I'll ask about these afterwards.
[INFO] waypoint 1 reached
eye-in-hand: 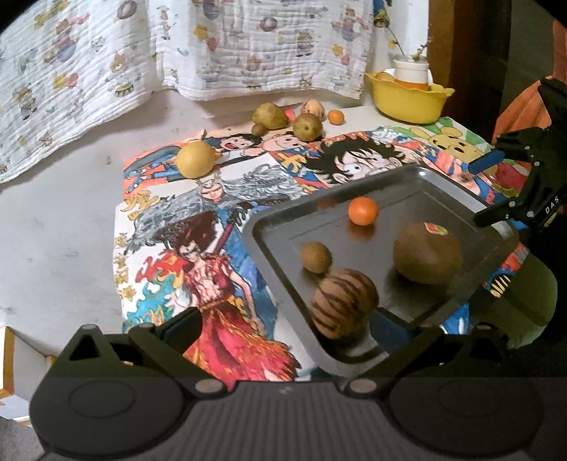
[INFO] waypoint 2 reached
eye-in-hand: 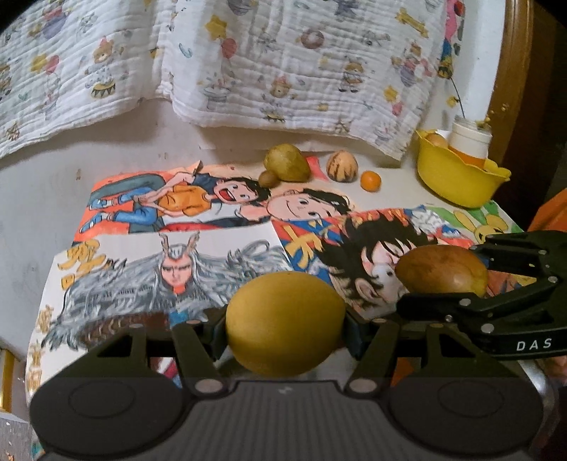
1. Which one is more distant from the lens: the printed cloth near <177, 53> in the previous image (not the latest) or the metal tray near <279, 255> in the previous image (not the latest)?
The printed cloth
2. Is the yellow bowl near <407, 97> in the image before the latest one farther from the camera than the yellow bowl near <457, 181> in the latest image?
Yes
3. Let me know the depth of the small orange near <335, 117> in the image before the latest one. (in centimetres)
49.4 centimetres
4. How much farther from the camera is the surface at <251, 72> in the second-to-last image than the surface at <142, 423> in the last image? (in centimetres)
37.5 centimetres
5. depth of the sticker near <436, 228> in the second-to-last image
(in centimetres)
20.2 centimetres
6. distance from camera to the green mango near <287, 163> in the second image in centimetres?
36.5 centimetres
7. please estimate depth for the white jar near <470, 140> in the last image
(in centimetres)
35.4 centimetres
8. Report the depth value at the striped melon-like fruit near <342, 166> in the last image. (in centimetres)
39.7 centimetres
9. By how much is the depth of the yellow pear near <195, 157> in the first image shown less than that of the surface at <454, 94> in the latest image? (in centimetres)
8.6 centimetres
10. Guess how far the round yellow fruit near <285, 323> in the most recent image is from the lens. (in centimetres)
10.8 centimetres
